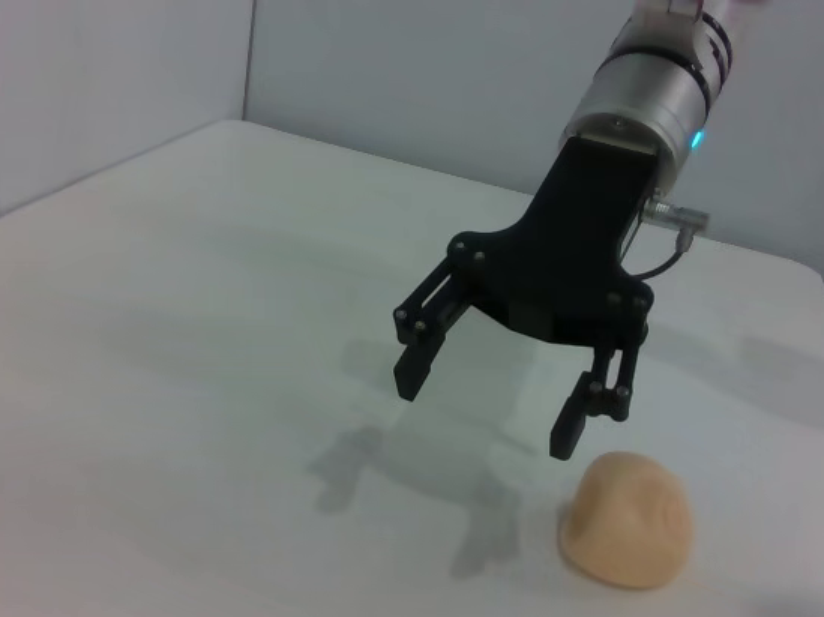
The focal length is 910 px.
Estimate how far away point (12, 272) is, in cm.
55.0
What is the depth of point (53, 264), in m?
0.570
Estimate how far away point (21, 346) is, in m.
0.482
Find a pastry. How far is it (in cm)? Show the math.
Location: (629, 521)
Edges: (596, 579), (666, 469)
Size in the image = √((666 − 596)² + (579 − 469)²) = 130 px
Actual size ≈ 5.9 cm
Distance = focal length × actual size ÷ size in the image = 910 × 5.9 ÷ 130 = 41.3 cm
